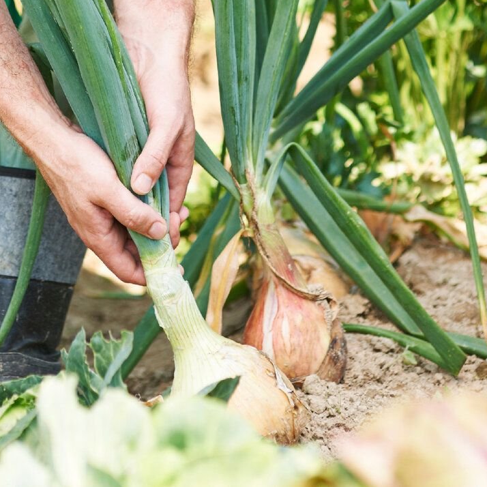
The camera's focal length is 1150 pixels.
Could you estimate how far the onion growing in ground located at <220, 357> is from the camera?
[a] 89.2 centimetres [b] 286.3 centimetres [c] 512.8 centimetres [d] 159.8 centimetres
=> a
